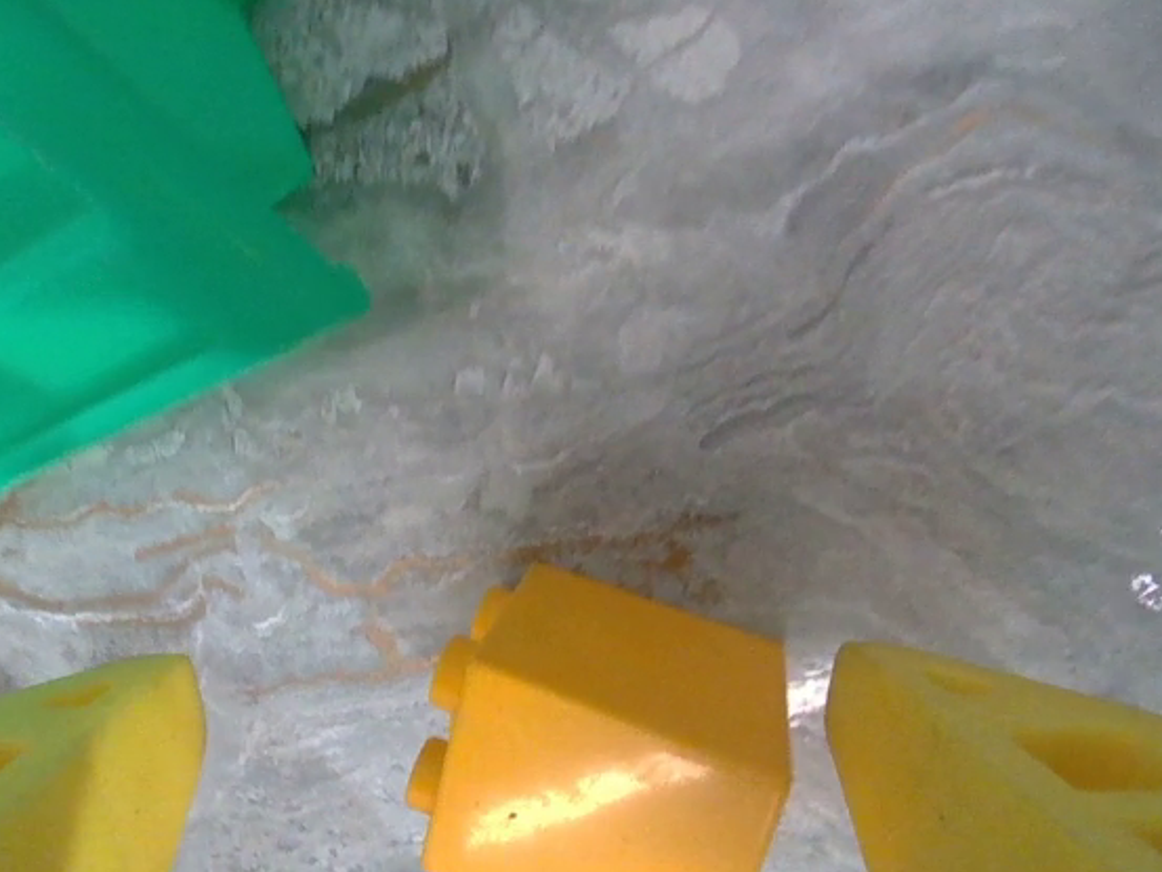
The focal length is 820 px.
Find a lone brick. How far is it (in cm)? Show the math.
Position in the image: (599, 738)
Endpoints: (450, 723), (789, 723)
Apparent span = 789 - 450 = 339 px
Actual span ≈ 4.1 cm
Distance from the camera = focal length * actual span / apparent span = 820 * 4.1 / 339 = 9.9 cm
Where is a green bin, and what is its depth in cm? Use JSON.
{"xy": [19, 190], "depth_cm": 13.8}
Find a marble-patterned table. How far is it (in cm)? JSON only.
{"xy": [841, 190], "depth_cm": 10.6}
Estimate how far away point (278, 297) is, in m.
0.093
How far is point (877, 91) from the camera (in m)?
0.102
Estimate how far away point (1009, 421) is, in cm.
10.4
